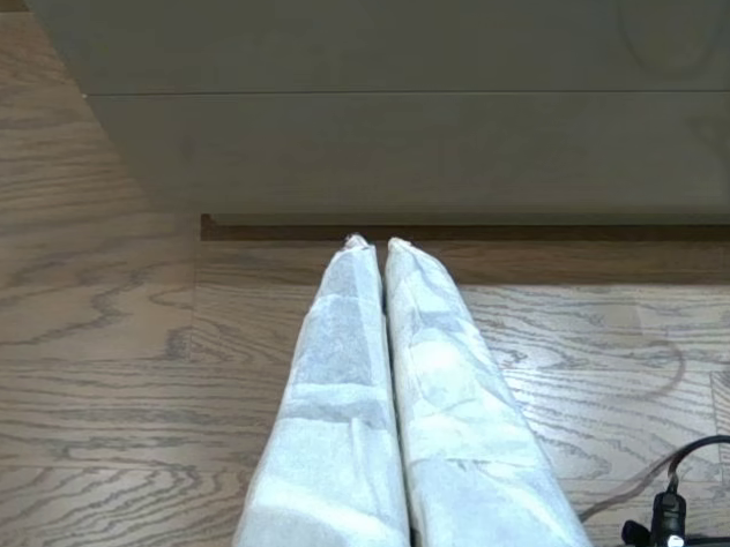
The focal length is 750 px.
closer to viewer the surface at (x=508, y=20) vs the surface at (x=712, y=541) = surface at (x=508, y=20)
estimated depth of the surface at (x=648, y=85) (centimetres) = 60.7
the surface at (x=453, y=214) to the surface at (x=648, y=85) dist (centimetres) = 28.7
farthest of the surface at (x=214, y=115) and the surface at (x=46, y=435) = surface at (x=46, y=435)
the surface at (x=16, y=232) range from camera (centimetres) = 92.3
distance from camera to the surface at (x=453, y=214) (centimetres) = 85.5
